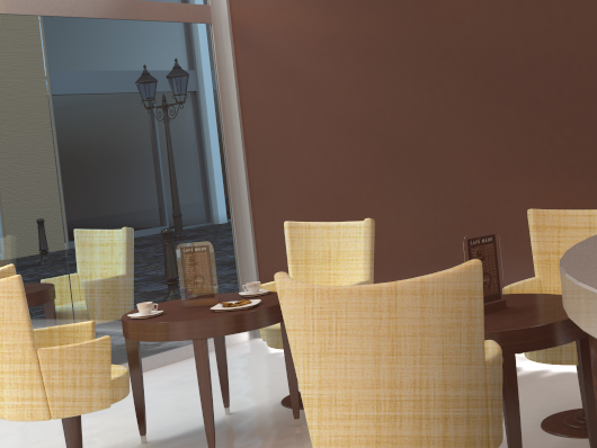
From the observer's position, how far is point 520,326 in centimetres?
374

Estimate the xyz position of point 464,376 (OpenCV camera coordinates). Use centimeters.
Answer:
(53, 49, 320)

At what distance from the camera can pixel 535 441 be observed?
453 centimetres

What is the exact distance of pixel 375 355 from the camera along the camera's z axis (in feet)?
10.4

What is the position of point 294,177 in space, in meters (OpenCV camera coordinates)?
(-0.03, -0.35, 7.57)

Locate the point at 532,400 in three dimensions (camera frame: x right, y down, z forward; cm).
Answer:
(123, 93, 523)

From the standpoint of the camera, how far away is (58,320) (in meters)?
6.69

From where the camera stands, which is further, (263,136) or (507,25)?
(263,136)

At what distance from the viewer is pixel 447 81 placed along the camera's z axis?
6511 millimetres

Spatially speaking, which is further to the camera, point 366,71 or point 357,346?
point 366,71

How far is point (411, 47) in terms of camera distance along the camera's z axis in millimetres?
6687

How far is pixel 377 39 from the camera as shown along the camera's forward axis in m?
6.88

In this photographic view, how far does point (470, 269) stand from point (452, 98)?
138 inches

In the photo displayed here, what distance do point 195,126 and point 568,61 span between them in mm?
2997

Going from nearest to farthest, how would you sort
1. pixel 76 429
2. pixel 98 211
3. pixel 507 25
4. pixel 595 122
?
pixel 76 429
pixel 595 122
pixel 507 25
pixel 98 211

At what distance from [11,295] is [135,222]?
2710 mm

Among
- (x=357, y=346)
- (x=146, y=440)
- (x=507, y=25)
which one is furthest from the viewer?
(x=507, y=25)

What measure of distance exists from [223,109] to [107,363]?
139 inches

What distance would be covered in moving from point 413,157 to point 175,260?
1951 millimetres

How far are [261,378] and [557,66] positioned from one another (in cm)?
271

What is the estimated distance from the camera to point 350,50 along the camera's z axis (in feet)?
23.1

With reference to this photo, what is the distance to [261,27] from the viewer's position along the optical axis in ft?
25.0

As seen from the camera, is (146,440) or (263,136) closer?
(146,440)
